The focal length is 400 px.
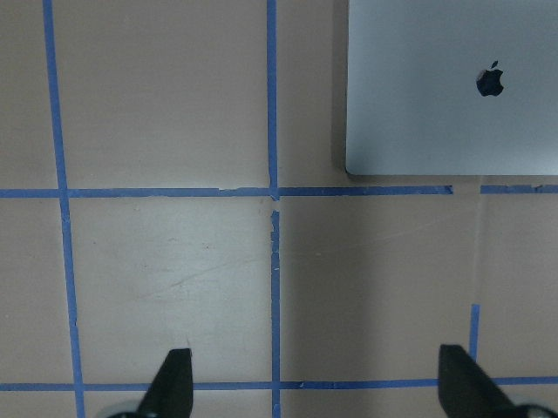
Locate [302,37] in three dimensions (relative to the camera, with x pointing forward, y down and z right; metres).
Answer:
(0.438, -0.187, 0.023)

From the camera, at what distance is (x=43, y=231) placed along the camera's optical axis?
46.5cm

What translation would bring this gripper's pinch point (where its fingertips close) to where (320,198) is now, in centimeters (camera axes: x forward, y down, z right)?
(30.3, -7.2, 3.2)

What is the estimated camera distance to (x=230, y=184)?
1.509ft

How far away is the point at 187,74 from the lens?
1.450 feet

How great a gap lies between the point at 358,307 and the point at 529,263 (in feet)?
0.685

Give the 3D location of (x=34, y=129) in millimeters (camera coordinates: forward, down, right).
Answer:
(448, -91, -274)

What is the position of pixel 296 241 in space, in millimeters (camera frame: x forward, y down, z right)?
(471, 36, 18)

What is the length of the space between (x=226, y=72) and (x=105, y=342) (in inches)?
13.68

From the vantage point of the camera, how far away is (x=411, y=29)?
1.412 ft

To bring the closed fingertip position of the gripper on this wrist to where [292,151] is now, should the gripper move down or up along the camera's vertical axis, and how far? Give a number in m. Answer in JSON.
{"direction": "up", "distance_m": 0.124}

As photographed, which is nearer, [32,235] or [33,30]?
[33,30]

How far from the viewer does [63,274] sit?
47.3 cm

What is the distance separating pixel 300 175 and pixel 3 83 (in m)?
0.341

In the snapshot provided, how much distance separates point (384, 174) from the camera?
46.0 centimetres

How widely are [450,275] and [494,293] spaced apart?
0.060 meters

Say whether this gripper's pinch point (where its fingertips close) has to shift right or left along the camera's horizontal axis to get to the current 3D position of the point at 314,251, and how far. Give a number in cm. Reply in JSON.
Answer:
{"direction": "right", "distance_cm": 2.6}

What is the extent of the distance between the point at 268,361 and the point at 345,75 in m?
0.347

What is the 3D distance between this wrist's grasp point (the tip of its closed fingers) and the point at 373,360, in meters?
0.370

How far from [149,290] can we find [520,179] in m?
0.450

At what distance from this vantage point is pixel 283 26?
0.436m

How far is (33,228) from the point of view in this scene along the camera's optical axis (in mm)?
464

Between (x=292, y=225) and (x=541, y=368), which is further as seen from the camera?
(x=541, y=368)

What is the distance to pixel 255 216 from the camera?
466 mm
